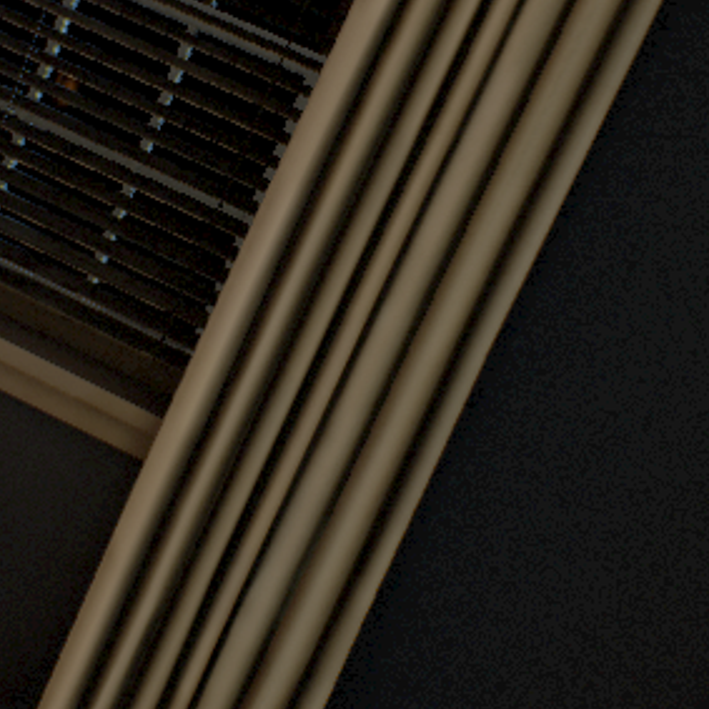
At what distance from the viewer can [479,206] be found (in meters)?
1.26

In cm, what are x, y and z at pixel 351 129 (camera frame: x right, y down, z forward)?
(0, -36, 123)

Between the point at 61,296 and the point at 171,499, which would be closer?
the point at 171,499

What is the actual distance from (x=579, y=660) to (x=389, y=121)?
108 cm

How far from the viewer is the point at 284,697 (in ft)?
5.00

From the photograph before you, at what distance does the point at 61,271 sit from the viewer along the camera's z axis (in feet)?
5.16

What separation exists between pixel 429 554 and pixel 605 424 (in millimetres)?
414

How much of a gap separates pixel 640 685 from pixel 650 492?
377 millimetres

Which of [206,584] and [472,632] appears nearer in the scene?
[206,584]

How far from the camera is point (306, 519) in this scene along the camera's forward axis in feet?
4.65

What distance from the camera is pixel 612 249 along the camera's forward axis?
4.82 feet

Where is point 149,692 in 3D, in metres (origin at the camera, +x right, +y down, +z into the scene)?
(-0.37, 0.57, 1.52)

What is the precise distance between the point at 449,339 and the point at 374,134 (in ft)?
1.15

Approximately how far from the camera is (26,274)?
1.62 metres

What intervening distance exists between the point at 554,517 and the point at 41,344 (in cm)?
104

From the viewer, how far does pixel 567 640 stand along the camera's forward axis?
171 centimetres

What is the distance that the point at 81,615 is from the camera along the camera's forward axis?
1509 mm

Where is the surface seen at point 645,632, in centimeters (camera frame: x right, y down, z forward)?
(52, 49, 169)

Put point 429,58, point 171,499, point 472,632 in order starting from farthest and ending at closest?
point 472,632, point 171,499, point 429,58

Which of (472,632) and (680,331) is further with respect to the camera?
(472,632)

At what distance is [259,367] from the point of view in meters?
1.34

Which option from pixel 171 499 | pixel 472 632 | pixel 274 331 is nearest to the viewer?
pixel 274 331

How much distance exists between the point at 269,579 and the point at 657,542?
72cm
